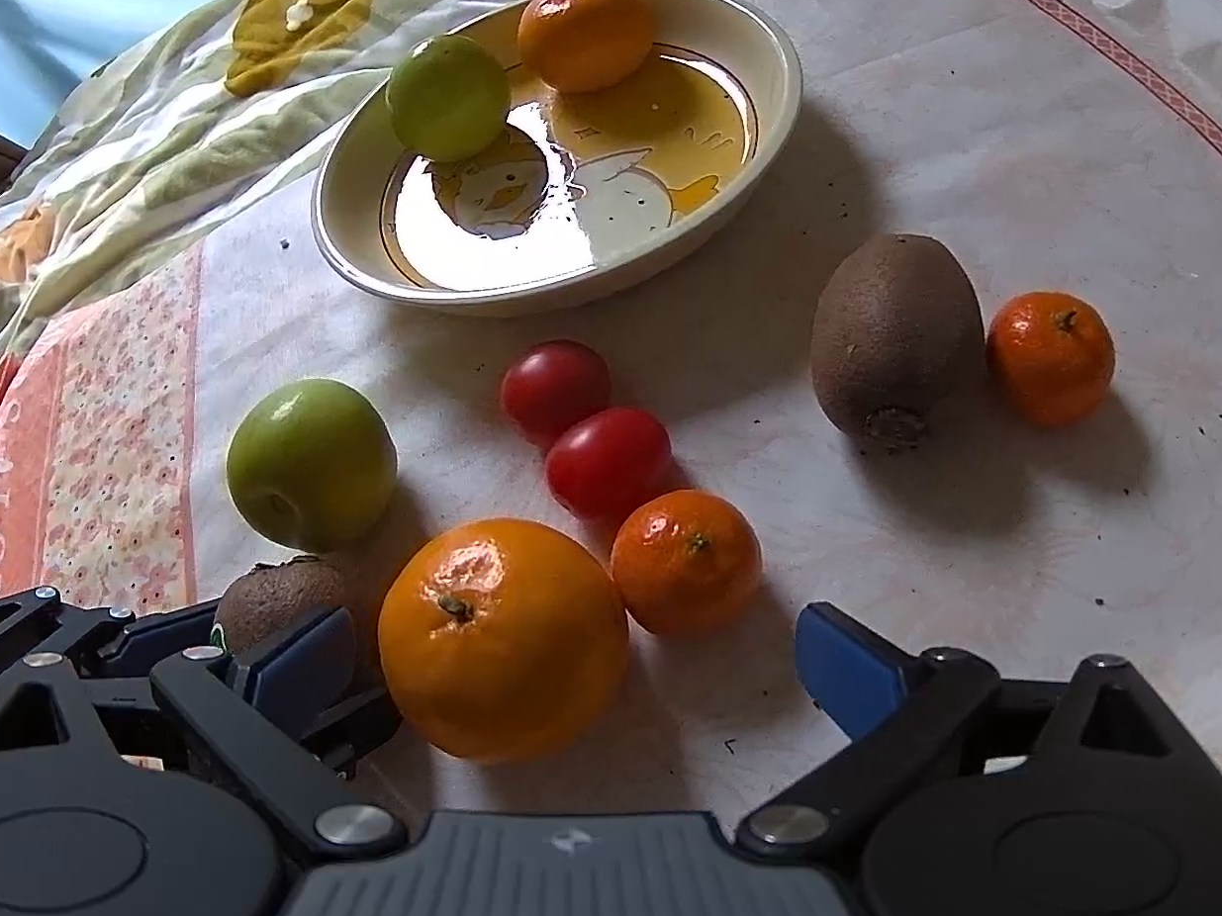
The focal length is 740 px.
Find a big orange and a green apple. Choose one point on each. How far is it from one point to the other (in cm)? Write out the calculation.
Big orange: at (588, 35), depth ≈ 27.2 cm
Green apple: at (313, 459), depth ≈ 20.8 cm
Gap in the image plane ≈ 19.1 cm
Depth gap = 27.2 - 20.8 = 6.4 cm
Straight-line distance = √(gap in the image plane² + depth gap²) = √(19.1² + 6.4²) = 20.1 cm
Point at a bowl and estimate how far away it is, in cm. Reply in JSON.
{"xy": [588, 196], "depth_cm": 27.3}
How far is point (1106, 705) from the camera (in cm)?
7.1
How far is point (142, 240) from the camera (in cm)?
74.8
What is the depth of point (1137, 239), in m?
0.20
